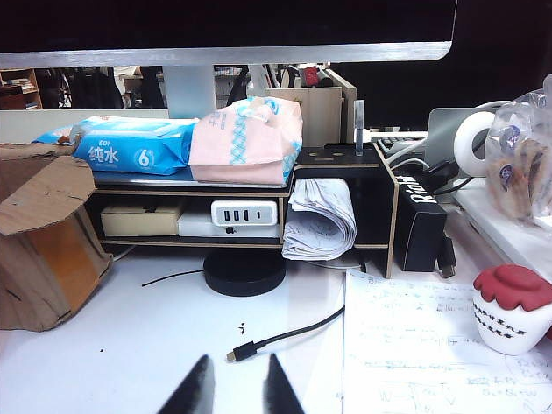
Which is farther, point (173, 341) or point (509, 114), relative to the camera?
point (509, 114)

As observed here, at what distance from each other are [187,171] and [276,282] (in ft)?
0.549

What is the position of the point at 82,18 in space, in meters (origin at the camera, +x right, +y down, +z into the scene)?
(-0.220, -0.215, 0.456)

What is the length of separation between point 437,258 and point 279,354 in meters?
0.238

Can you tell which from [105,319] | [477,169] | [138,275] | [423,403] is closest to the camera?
[423,403]

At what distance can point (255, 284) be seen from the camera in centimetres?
44.3

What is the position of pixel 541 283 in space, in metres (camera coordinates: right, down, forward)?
(0.224, 0.064, 0.335)

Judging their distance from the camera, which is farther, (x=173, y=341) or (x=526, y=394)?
(x=173, y=341)

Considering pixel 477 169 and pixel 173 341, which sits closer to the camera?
pixel 173 341

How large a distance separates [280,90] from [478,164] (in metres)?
0.301

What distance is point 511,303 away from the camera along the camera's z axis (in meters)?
0.328

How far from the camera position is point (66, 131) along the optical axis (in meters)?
0.508

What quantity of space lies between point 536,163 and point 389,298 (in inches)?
8.66

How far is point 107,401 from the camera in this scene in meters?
0.317

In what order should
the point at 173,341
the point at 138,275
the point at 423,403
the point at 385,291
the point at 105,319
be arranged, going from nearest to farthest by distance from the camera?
the point at 423,403 < the point at 173,341 < the point at 105,319 < the point at 385,291 < the point at 138,275

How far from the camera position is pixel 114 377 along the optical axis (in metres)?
0.340

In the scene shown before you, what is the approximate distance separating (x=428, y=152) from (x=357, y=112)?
0.183 metres

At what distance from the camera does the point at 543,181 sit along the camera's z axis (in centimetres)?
43.5

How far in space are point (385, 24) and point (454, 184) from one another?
30.1cm

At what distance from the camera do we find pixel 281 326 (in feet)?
1.308

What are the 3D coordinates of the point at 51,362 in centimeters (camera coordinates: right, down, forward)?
(-20.0, 13.9, 35.8)

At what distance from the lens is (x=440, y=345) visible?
36.8cm

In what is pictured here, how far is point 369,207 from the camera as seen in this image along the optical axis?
0.546 m
